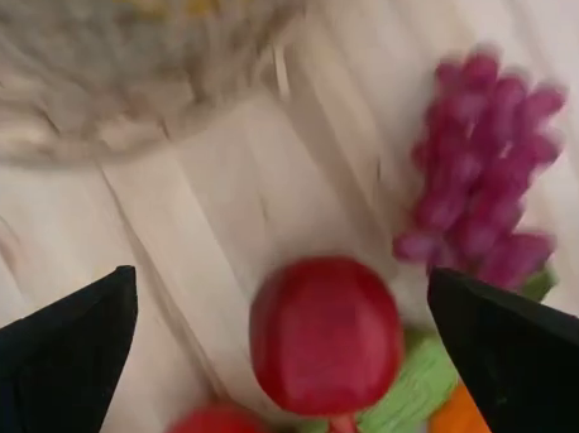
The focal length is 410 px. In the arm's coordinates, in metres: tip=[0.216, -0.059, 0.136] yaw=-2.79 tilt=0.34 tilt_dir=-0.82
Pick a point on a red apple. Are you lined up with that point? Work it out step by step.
Red apple: at (325, 333)
Spot straight below the gripper: (298, 230)
Offset right in the image ≈ 0.014 m
Offset up in the image ≈ -0.043 m
Image right, in the arm's axes = (cos(yaw), sin(yaw)) = (cos(-2.79), sin(-2.79)) = (-0.939, -0.344)
Image up, in the arm's axes = (-sin(yaw), cos(yaw)) = (0.344, -0.939)
Move = offset right × image right + offset up × image up = 0.014 × (-0.939, -0.344) + (-0.043) × (0.344, -0.939) = (-0.028, 0.036) m
Target = tip + move = (0.216, -0.059) + (-0.028, 0.036) = (0.188, -0.023) m
Length of the move = √((-0.028)² + 0.036²) = 0.046 m
Lined up (within 0.02 m)? 0.046 ≥ 0.02, so no
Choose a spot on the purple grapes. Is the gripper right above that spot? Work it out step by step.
Purple grapes: at (488, 172)
Spot straight below the gripper: (298, 230)
Offset right in the image ≈ 0.089 m
Offset up in the image ≈ 0.033 m
Image right, in the arm's axes = (cos(yaw), sin(yaw)) = (cos(-2.79), sin(-2.79)) = (-0.939, -0.344)
Image up, in the arm's axes = (-sin(yaw), cos(yaw)) = (0.344, -0.939)
Move = offset right × image right + offset up × image up = 0.089 × (-0.939, -0.344) + 0.033 × (0.344, -0.939) = (-0.072, -0.062) m
Target = tip + move = (0.216, -0.059) + (-0.072, -0.062) = (0.144, -0.121) m
Length of the move = √((-0.072)² + (-0.062)²) = 0.095 m
Lined up (within 0.02 m)? 0.095 ≥ 0.02, so no
